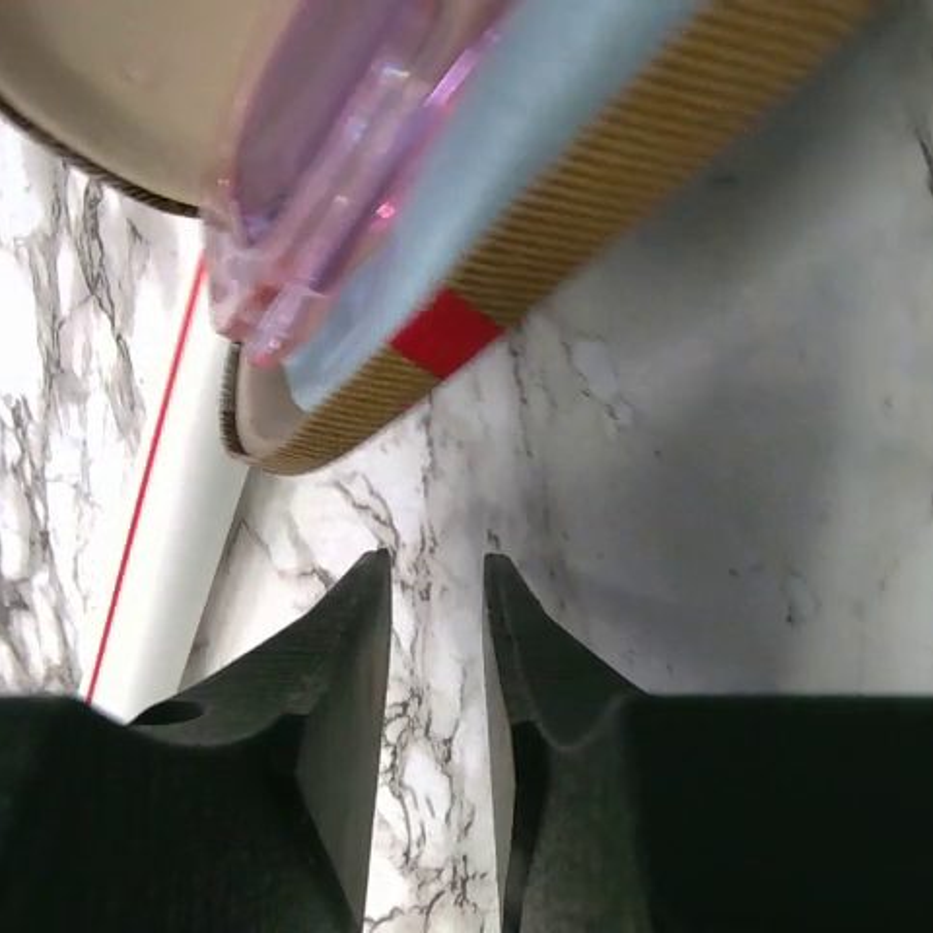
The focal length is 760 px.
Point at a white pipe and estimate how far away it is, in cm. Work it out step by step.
Pixel: (185, 484)
Edges: (131, 484), (232, 513)
Size in the image = sqrt((232 - 131)^2 + (513 - 484)^2) = 105 px
True size ≈ 2.4 cm
Depth = focal length * true size / size in the image = 760 * 2.4 / 105 = 17.4 cm
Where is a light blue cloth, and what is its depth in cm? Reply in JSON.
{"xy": [566, 57], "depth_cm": 7.0}
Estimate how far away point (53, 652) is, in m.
0.261
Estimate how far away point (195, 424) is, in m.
0.164
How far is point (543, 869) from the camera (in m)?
0.061
